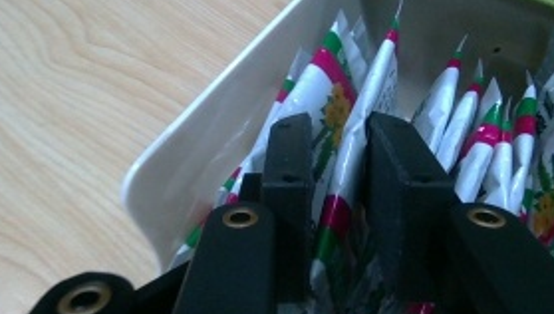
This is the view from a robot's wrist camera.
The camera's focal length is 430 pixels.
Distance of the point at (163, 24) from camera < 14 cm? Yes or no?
No.
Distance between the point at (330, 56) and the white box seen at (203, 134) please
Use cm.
~4.0 cm
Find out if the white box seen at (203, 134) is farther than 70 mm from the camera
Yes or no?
Yes.
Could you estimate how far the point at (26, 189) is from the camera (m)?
That's 0.227 m.
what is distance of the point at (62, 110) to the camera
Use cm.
Close to 25.3 cm.
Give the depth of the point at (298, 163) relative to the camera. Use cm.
The point at (298, 163) sits about 7.9 cm away.
